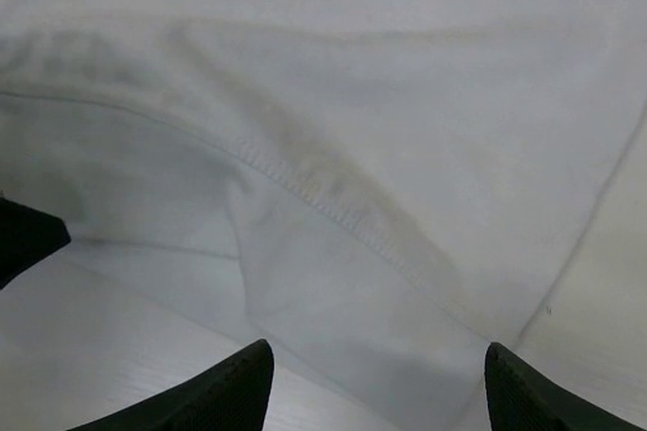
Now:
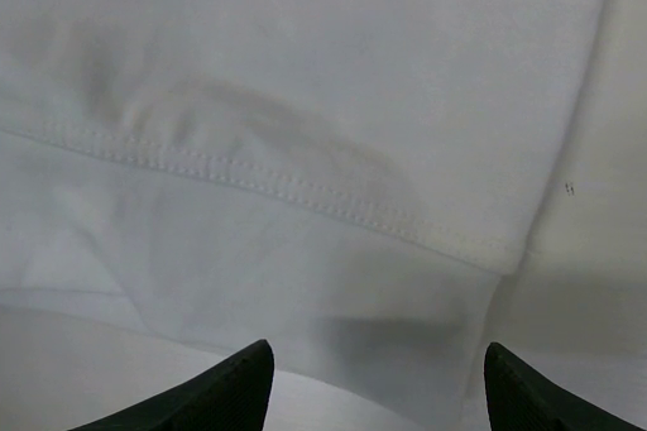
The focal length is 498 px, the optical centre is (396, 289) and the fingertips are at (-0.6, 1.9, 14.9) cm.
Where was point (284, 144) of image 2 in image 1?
[394, 222]
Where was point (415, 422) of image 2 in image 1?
out of view
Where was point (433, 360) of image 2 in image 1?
[437, 398]
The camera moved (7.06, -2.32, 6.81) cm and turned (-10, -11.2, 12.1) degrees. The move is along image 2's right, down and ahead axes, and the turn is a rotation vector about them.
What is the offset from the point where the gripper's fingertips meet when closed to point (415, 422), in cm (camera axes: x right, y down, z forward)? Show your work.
Same point in image 1: out of view, so can't triangulate
Estimated depth ≈ 19.8 cm
Right of the camera = (x − centre x) × depth / focal length = (415 − 396) × 19.8 / 498 = 0.8 cm
Down from the camera = (y − centre y) × depth / focal length = (422 − 289) × 19.8 / 498 = 5.3 cm
From the fingertips = (right, down, depth) − fingertips = (0.8, 5.3, 19.8) − (-0.6, 1.9, 14.9) = (1.4, 3.4, 4.9) cm
Is that point where the fingertips would close? no
